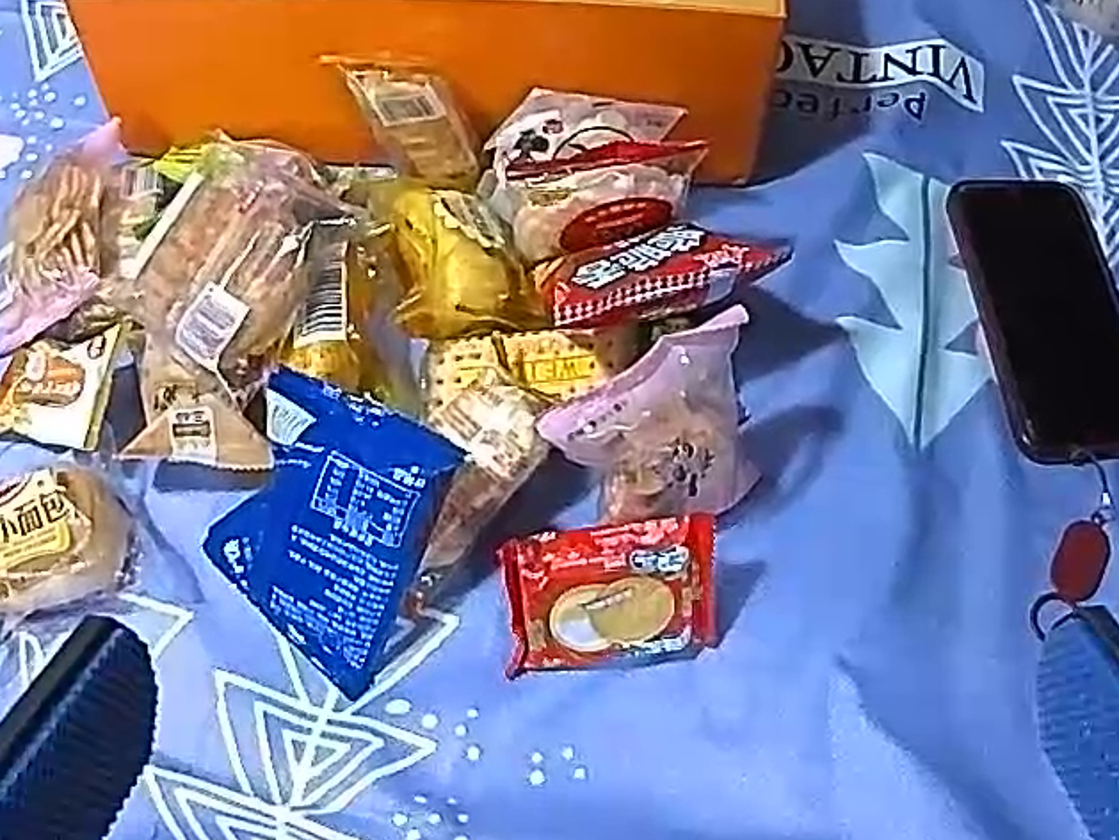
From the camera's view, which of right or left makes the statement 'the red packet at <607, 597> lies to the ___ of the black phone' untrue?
right
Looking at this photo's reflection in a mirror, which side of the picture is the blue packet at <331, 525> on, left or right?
right
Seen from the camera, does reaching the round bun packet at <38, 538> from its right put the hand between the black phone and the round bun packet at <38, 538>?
yes
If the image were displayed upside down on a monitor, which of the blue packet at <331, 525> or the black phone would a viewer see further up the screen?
the blue packet
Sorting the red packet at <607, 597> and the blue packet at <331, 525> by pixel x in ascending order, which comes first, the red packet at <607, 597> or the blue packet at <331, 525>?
the blue packet
